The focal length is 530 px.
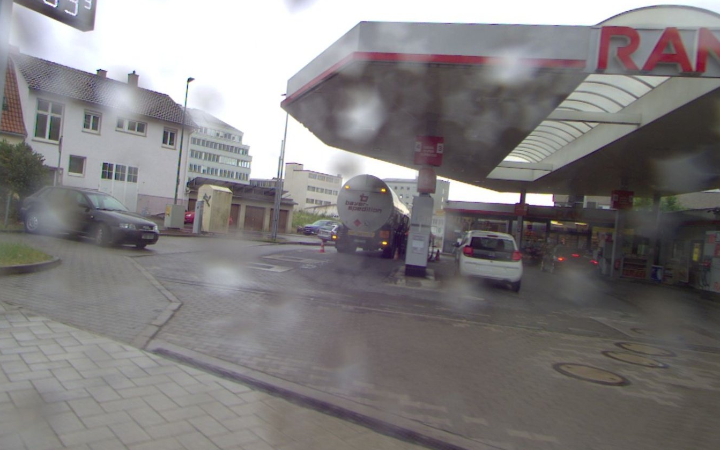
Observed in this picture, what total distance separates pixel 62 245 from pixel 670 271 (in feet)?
96.0

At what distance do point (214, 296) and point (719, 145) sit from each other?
615 inches

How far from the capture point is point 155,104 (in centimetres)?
3915

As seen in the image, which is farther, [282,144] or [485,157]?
[282,144]

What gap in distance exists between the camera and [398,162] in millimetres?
27475

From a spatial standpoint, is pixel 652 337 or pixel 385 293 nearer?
pixel 652 337

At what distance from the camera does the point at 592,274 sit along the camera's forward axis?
80.2 feet

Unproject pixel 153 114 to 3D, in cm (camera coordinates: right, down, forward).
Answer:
(-1489, -766, 3677)

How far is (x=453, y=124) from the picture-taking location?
55.7ft

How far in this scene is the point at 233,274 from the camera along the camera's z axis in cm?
1123

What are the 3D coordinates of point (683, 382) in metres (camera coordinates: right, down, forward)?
(3.76, 1.78, 6.65)

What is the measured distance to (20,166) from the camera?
15.6 meters

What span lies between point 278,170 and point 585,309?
16564mm

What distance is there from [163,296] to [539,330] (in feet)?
19.6

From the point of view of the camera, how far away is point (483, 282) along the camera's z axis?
52.6ft

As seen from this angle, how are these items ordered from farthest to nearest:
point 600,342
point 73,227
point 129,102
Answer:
point 129,102, point 73,227, point 600,342

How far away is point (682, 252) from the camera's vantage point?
3001cm

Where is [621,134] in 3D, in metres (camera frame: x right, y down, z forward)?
(7.81, -2.62, 16.83)

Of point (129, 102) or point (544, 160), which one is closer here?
point (544, 160)

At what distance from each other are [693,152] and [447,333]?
14.3 m

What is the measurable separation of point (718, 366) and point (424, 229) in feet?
23.4

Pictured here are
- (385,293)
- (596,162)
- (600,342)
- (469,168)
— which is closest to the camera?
(600,342)

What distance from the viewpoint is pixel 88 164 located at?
3326 centimetres
